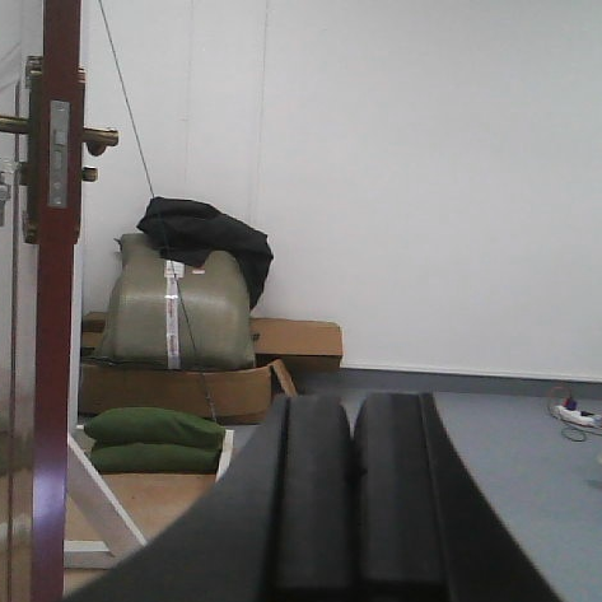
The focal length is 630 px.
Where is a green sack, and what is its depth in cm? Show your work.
Pixel: (122, 425)
Endpoints: (86, 424), (223, 429)
Size in the image = sqrt((223 - 86)**2 + (429 - 424)**2) = 137 px
Real size ~ 44.9 cm
Depth = focal length * real size / size in the image = 630 * 44.9 / 137 = 206.5 cm
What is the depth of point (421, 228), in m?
3.197
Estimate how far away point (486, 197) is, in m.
3.213
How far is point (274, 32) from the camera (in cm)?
298.3
